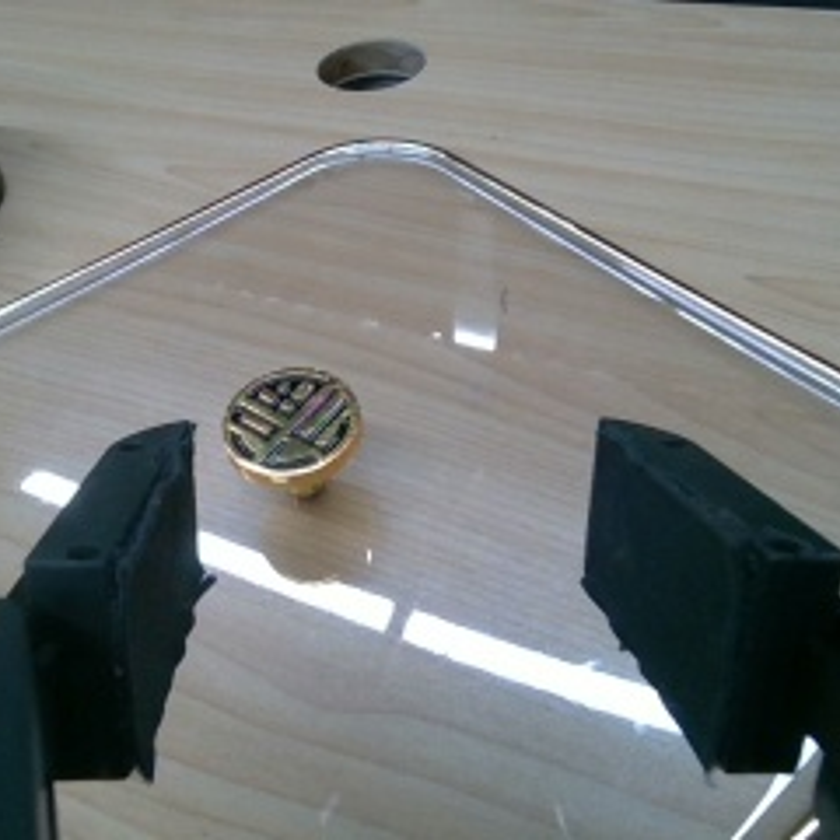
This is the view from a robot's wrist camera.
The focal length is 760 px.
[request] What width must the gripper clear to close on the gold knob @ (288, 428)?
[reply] About 0.032 m.
